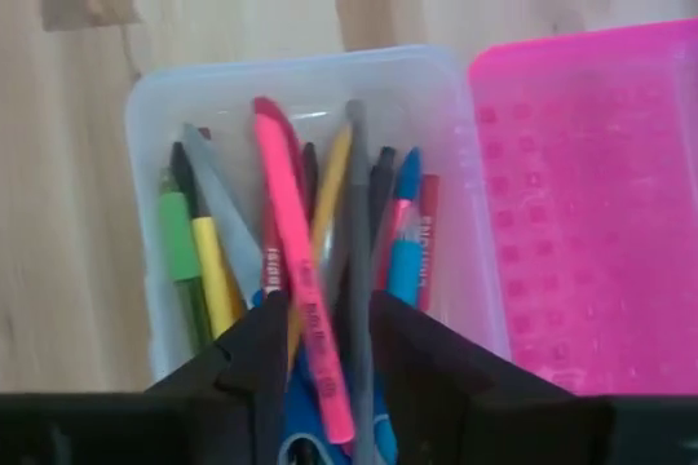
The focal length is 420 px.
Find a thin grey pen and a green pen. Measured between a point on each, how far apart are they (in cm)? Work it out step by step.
Thin grey pen: at (243, 253), depth ≈ 17.3 cm
Green pen: at (175, 218), depth ≈ 16.4 cm
Difference across the image ≈ 2.9 cm
Depth difference = 17.3 - 16.4 = 0.9 cm
Total distance = sqrt(difference across the image^2 + depth difference^2) = sqrt(2.9^2 + 0.9^2) = 3.0 cm
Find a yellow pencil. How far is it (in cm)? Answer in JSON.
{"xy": [338, 155], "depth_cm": 18.0}
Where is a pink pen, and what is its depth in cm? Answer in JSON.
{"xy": [290, 213], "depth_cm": 16.8}
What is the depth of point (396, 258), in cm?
17.8
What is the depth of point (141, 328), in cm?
18.1
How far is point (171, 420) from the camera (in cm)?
3.6
